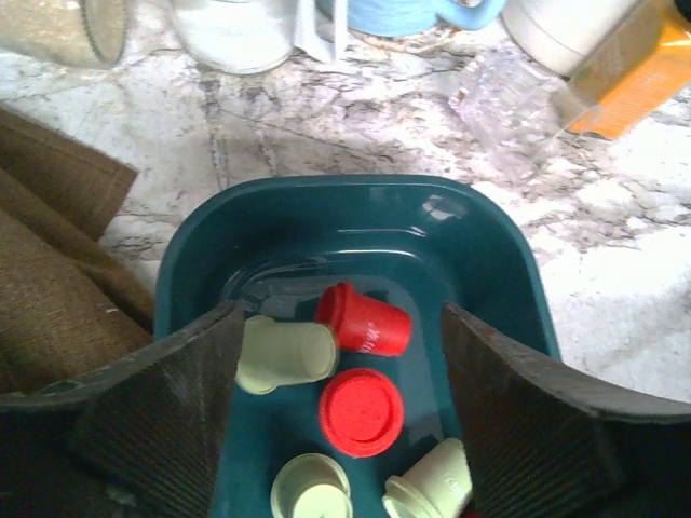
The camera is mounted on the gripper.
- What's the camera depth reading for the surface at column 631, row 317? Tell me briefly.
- 26.6 cm, roughly.
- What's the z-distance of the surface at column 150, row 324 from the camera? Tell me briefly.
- Depth: 20.4 cm.
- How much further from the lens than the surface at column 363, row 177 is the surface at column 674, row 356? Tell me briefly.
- About 7.1 cm.
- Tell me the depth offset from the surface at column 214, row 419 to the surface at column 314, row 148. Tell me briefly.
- 14.9 cm.
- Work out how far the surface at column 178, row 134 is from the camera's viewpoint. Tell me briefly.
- 25.5 cm or so.
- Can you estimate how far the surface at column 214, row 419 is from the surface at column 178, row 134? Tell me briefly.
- approx 19.4 cm
